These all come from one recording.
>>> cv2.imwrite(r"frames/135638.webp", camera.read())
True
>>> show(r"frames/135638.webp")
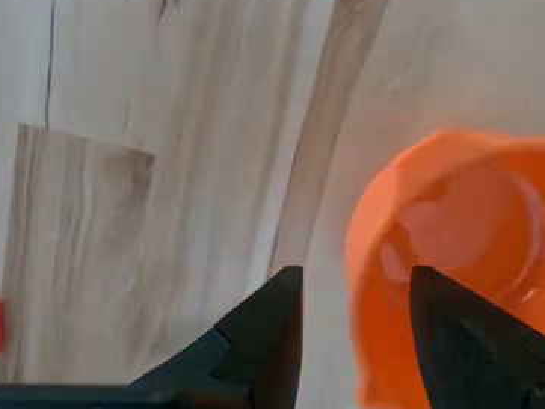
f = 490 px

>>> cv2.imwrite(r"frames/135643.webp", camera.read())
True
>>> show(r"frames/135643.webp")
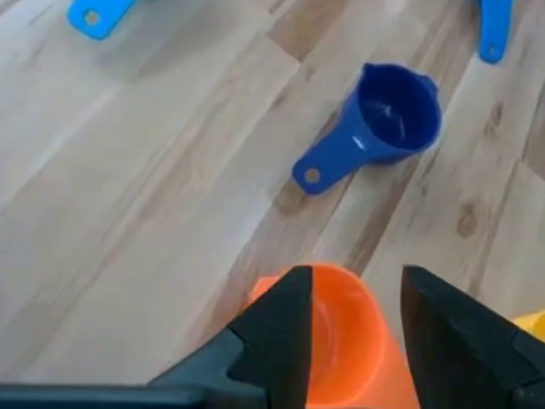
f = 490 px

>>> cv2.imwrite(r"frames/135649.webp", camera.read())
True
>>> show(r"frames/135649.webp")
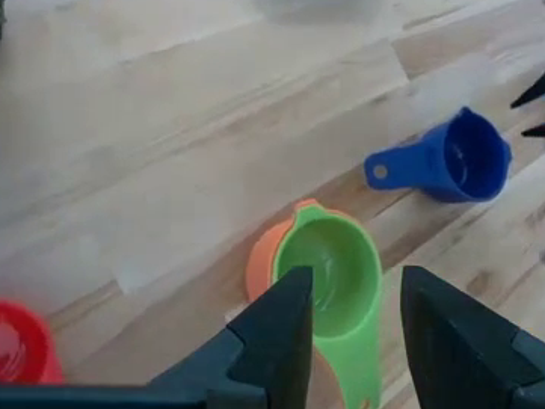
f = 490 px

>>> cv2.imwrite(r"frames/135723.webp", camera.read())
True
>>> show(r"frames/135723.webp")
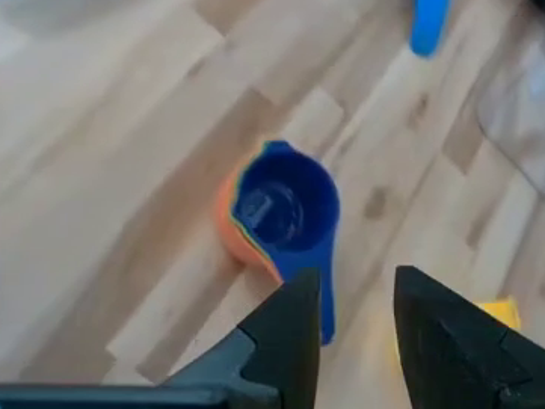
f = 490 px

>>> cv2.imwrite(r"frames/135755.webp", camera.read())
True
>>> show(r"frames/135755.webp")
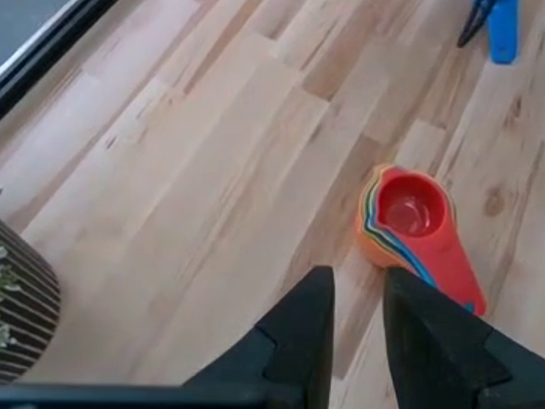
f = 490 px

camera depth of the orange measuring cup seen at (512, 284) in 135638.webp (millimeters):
167
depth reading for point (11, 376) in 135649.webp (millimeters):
269
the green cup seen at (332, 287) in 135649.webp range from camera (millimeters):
353
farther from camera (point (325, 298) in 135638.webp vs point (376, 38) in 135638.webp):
point (325, 298) in 135638.webp
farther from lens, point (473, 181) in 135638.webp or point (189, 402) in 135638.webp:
point (473, 181) in 135638.webp
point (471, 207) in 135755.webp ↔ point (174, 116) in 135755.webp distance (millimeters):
315
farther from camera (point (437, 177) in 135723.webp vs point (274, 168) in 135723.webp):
point (437, 177) in 135723.webp
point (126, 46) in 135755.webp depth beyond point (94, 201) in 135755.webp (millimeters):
78
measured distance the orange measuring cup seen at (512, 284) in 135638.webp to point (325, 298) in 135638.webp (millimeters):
67
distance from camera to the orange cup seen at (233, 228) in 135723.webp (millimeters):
336
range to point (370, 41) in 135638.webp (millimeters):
154
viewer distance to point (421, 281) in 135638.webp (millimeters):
97
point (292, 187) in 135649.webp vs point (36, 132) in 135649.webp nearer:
point (36, 132) in 135649.webp
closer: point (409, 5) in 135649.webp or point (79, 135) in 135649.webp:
point (79, 135) in 135649.webp
